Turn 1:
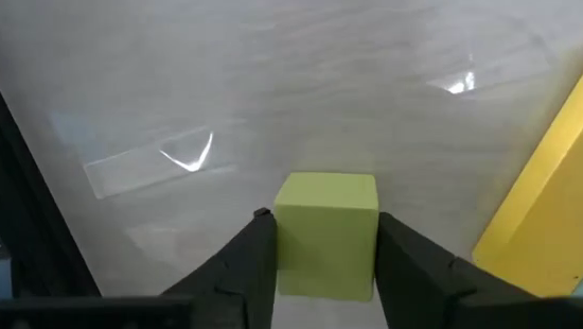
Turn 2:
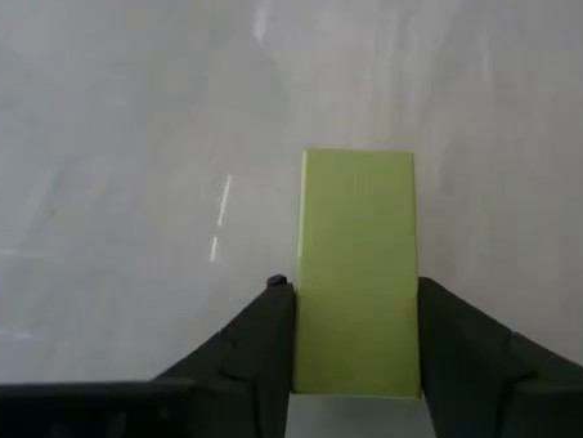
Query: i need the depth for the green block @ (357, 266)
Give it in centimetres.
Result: It's about 9.8 cm away.
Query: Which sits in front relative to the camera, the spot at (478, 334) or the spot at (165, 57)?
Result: The spot at (478, 334) sits closer.
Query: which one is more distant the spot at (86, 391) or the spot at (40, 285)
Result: The spot at (40, 285) sits farther back.
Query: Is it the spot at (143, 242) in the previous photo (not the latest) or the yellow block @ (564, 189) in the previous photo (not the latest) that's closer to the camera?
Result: That's the yellow block @ (564, 189) in the previous photo (not the latest).
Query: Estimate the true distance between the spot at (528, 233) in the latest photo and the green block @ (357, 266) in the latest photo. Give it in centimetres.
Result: 5.5 cm
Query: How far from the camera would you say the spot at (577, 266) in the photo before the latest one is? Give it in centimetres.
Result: Roughly 10.8 cm from the viewpoint.
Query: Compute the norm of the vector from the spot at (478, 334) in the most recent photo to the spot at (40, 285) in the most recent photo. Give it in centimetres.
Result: ~10.7 cm
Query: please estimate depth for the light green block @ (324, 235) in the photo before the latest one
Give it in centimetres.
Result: I'd estimate 9.7 cm.
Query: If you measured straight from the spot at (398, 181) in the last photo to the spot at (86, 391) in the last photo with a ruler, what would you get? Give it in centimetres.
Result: About 8.4 cm.
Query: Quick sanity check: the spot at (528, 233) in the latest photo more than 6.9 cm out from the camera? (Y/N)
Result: Y
